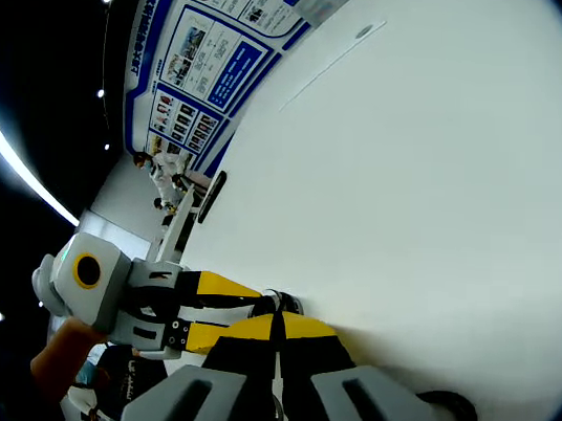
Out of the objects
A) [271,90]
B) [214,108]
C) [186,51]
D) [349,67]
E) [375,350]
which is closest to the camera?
[375,350]

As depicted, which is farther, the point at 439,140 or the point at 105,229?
the point at 105,229

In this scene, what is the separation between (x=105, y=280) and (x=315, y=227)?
16.7 cm

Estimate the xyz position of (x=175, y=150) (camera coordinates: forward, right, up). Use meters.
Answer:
(3.208, -1.694, 0.973)

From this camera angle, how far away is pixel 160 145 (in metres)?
3.167

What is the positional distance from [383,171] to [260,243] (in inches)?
5.82

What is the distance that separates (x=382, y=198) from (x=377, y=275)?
0.047 meters

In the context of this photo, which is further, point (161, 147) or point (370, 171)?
point (161, 147)

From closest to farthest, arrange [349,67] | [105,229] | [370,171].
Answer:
[370,171] → [349,67] → [105,229]

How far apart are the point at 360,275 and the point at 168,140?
361.0 cm

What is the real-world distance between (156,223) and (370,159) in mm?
4261

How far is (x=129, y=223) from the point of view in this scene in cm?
341.4

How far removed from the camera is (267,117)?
0.500 meters

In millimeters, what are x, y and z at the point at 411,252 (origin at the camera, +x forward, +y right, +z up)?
(94, 63, -21)

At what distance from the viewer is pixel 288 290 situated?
159 millimetres

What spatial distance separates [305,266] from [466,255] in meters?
0.109

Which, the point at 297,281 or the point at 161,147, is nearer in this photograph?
the point at 297,281

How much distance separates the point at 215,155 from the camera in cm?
317.1

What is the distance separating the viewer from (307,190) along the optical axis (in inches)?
8.02

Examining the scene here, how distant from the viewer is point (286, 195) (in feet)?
0.768

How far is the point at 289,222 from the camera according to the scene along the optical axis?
0.204m

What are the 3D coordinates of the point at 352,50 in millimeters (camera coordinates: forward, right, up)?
(270, 114, 251)

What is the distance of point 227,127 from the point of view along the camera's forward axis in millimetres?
2653
